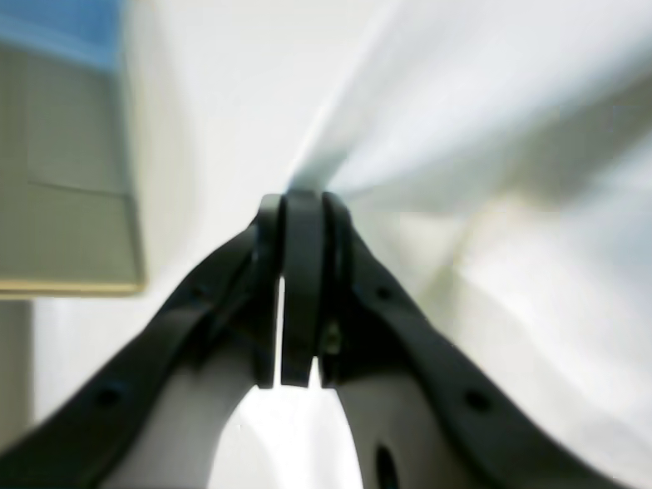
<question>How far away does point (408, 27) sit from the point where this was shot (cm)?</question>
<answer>That's 18.0 cm.</answer>
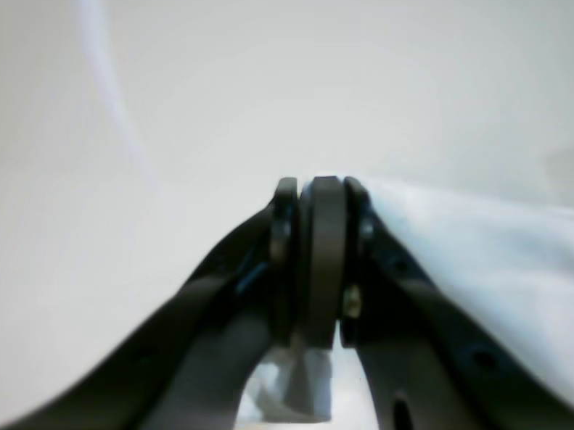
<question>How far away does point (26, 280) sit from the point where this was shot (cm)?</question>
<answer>That's 18.9 cm.</answer>
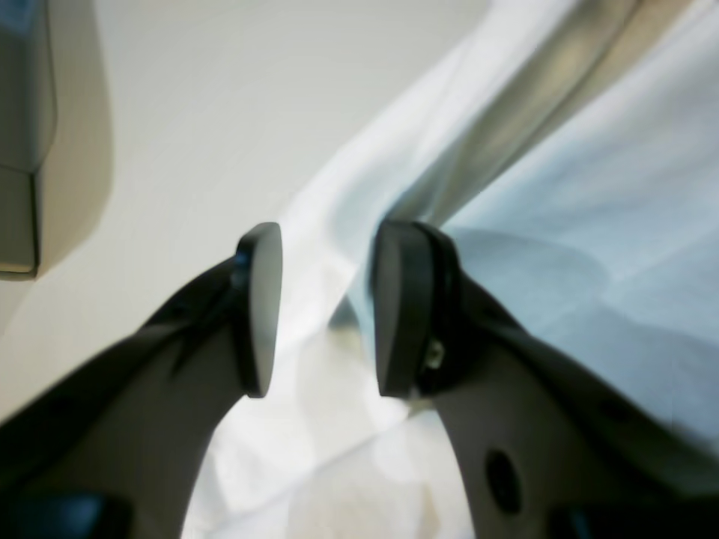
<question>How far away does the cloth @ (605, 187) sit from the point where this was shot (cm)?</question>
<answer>That's 11.9 cm.</answer>
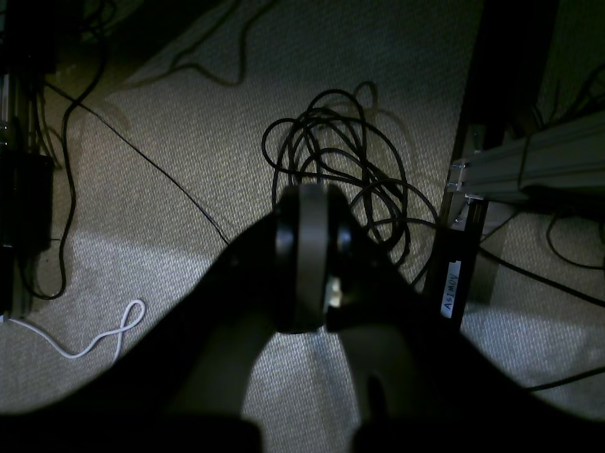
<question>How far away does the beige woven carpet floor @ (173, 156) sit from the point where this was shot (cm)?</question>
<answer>That's 81.9 cm.</answer>
